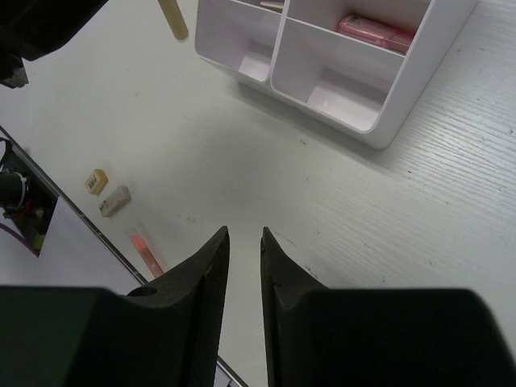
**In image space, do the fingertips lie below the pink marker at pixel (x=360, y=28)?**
Yes.

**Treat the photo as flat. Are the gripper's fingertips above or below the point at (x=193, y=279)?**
In the photo, the gripper's fingertips are above the point at (x=193, y=279).

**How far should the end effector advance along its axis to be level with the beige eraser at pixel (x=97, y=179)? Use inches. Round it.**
Estimated 9 in.

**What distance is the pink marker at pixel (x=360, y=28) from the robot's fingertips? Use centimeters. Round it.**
Approximately 22 cm.

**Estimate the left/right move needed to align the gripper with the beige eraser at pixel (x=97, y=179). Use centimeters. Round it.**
23 cm left or so.

